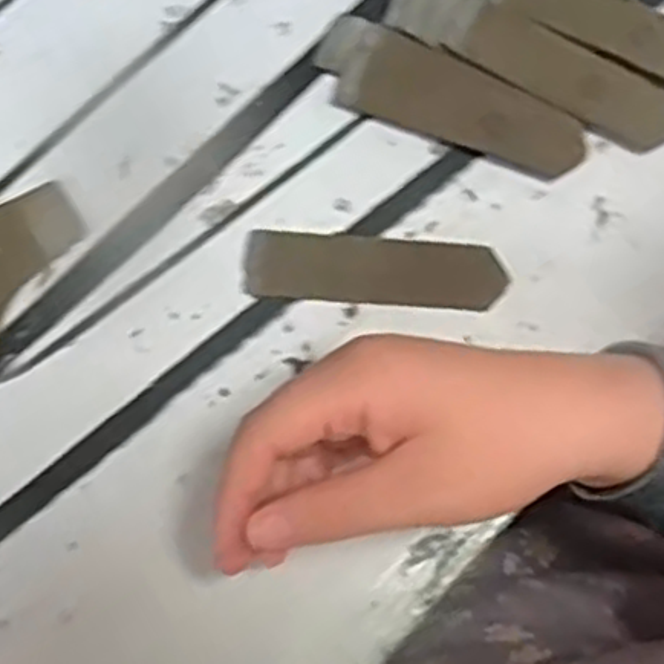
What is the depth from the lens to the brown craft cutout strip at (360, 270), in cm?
40.3
